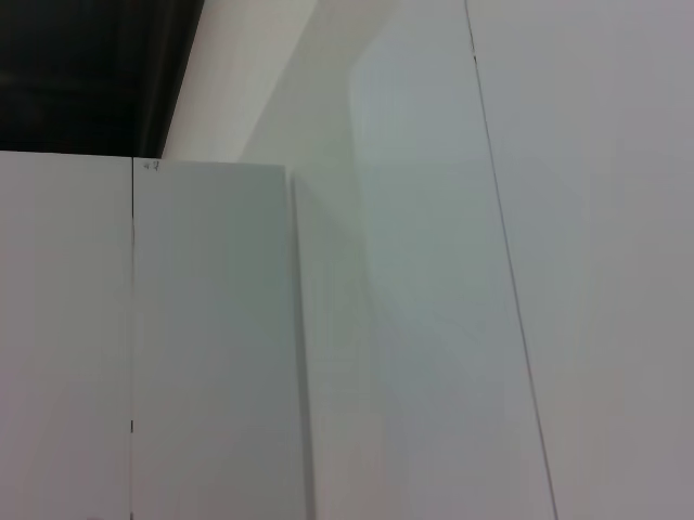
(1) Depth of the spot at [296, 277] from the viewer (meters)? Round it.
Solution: It's about 1.5 m away.
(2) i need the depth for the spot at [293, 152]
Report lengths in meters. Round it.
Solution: It's 1.6 m away.
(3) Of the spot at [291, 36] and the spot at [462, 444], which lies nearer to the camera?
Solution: The spot at [462, 444] is in front.
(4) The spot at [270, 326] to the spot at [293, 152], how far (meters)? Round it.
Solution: About 0.4 m.
